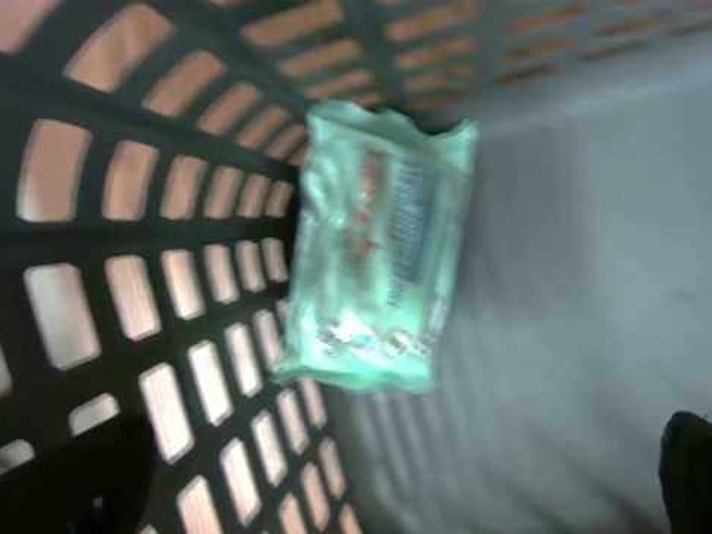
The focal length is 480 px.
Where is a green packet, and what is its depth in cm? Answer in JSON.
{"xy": [387, 172], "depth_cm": 20.0}
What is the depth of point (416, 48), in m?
0.154
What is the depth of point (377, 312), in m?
0.201
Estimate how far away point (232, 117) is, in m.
0.150
